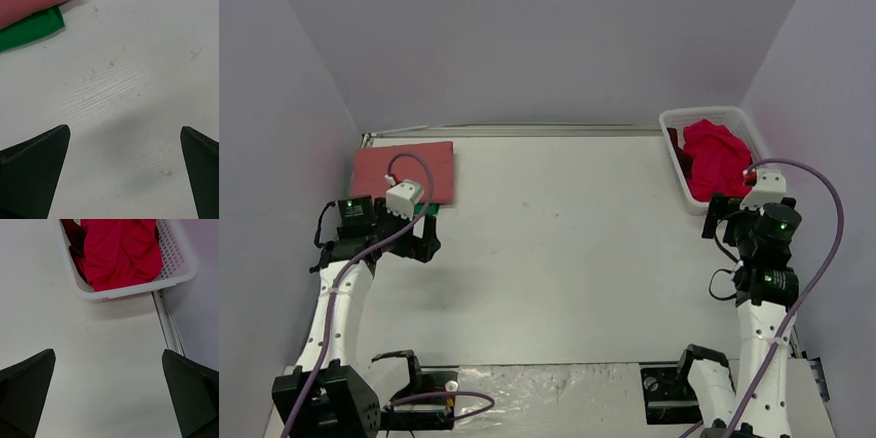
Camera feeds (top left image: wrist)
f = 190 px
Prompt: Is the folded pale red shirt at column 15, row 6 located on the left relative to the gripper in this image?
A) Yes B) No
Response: A

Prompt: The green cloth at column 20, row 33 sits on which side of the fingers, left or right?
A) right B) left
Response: B

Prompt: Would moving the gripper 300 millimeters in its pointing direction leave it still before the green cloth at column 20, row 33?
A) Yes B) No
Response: B

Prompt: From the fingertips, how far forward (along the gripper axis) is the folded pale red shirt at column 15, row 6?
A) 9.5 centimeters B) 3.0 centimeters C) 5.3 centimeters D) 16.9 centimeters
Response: D

